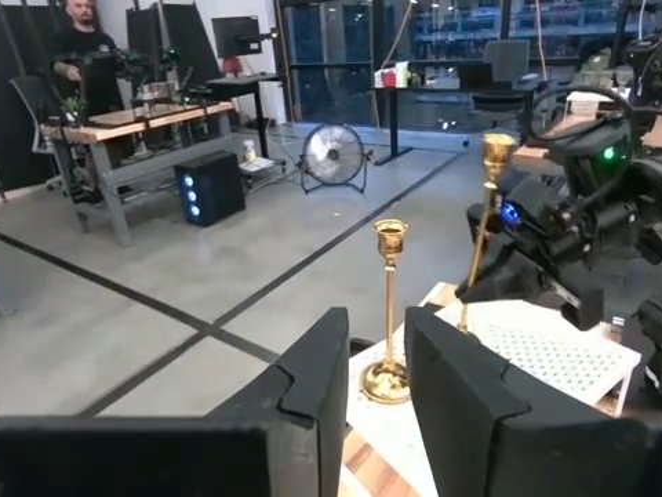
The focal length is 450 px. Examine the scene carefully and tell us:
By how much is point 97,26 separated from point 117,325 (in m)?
2.817

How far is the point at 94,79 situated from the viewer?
11.407 ft

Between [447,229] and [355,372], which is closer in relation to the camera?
[355,372]

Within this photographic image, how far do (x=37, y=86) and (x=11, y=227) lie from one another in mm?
1233

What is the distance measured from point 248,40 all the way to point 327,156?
4.034ft

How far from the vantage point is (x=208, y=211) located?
354.0 centimetres

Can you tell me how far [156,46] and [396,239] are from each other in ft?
12.743

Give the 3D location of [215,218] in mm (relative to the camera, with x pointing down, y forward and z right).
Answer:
(-238, 3609, -927)

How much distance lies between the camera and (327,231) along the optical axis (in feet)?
11.074

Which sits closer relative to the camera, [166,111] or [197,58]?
[166,111]

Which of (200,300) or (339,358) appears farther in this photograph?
(200,300)

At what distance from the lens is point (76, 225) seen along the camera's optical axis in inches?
150.63

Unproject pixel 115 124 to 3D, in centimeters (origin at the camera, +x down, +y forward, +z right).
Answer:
(-87.7, 318.4, -153.6)

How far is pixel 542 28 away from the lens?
4067mm

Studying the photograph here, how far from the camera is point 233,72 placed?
13.840 ft

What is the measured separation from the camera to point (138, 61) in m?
3.494

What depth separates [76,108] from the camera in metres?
3.349

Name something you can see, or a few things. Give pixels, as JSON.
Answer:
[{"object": "free stick", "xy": [386, 311]}]
